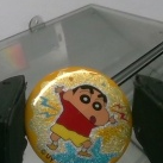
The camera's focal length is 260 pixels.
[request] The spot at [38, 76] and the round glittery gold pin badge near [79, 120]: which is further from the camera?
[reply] I think the spot at [38, 76].
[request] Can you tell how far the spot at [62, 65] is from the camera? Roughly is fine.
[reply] About 26 centimeters.
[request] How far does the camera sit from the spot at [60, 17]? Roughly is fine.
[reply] Around 31 centimeters.
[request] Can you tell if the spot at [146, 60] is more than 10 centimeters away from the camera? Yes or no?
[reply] yes
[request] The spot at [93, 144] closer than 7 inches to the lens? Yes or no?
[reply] yes
